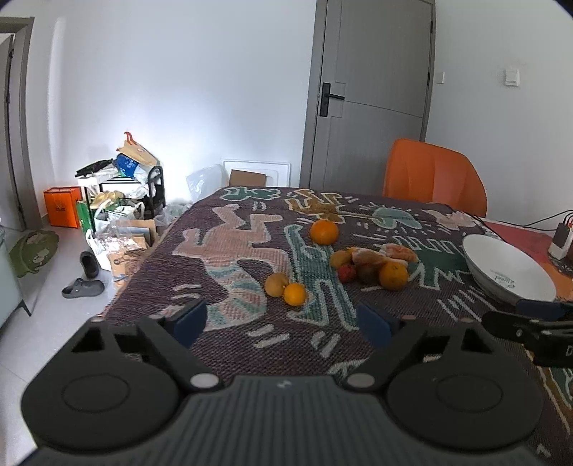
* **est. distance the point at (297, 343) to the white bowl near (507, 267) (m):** 0.42
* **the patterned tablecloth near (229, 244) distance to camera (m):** 0.38
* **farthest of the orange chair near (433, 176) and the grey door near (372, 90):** grey door
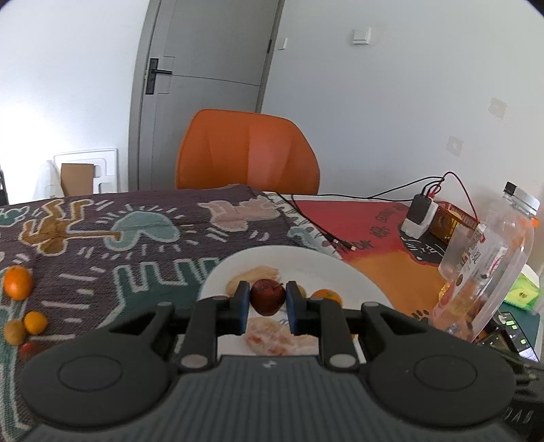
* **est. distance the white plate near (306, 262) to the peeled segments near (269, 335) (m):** 0.12
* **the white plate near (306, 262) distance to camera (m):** 0.31
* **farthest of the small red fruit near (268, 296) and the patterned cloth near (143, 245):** patterned cloth
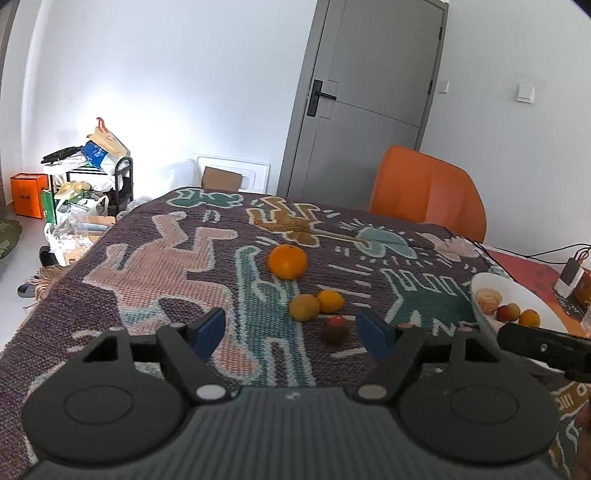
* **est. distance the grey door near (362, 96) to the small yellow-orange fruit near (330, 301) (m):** 1.62
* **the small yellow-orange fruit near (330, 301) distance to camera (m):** 0.26
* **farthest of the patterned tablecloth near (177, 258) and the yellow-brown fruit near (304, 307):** patterned tablecloth
